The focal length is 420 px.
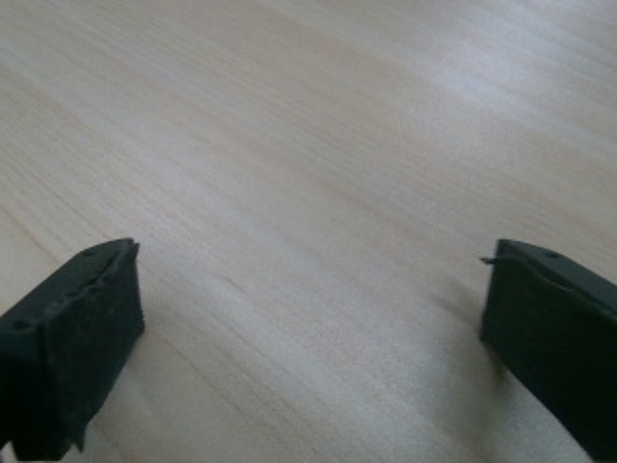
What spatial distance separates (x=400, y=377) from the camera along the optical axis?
98 mm

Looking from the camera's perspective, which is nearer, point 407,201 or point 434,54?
point 407,201

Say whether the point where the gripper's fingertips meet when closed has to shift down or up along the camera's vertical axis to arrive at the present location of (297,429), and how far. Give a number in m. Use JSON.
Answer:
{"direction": "down", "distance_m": 0.037}

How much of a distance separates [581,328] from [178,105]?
0.120m

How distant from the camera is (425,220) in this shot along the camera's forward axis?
0.119m

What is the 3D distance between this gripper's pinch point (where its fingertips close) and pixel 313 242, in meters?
0.004

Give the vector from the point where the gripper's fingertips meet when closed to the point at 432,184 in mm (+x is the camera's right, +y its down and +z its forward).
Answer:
(37, -20, 13)

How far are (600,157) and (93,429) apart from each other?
0.517ft

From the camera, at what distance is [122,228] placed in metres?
0.110

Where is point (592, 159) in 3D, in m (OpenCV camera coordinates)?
(0.086, -0.022, 0.134)

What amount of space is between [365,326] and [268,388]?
1.07 inches

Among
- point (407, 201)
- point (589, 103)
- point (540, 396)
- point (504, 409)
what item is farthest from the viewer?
point (589, 103)

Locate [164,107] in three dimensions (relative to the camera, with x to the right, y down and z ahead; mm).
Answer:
(-47, -40, 132)

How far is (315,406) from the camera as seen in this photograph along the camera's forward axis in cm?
9.4

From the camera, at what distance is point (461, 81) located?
0.147 m

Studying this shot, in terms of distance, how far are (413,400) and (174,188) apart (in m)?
0.083

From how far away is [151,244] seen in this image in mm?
109

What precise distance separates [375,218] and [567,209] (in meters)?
0.055

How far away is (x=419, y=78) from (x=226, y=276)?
0.313 ft

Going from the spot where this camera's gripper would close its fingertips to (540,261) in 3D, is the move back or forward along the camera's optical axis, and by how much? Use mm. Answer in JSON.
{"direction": "back", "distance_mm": 36}

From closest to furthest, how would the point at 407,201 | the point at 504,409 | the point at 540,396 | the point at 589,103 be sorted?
the point at 540,396 < the point at 504,409 < the point at 407,201 < the point at 589,103

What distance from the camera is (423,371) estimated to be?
0.326 ft

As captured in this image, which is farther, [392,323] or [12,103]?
[12,103]

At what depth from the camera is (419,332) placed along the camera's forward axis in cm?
10.4

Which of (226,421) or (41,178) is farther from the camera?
(41,178)

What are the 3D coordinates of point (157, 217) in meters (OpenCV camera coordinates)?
(-0.042, -0.004, 0.113)

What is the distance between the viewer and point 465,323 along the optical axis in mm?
106
